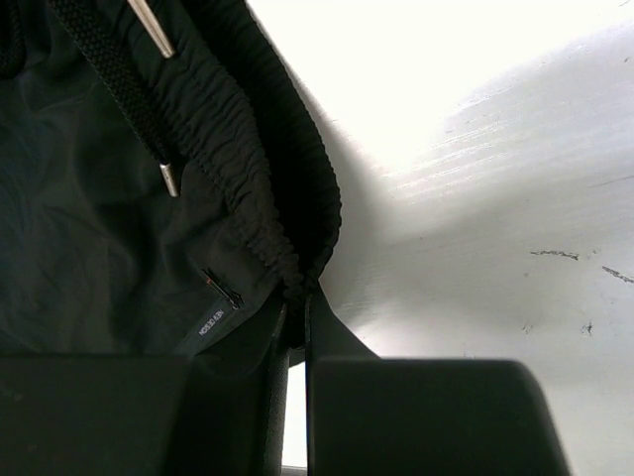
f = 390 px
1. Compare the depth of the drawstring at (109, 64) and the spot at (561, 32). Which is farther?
It's the drawstring at (109, 64).
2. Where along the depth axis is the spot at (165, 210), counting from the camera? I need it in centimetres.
18.8 centimetres, roughly.
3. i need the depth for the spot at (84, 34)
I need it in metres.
Somewhere near 0.145 metres.
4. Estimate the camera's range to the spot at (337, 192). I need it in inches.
6.1 inches or so.
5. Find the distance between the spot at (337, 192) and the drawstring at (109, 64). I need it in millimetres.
Roughly 102 millimetres.
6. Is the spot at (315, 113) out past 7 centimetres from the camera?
Yep
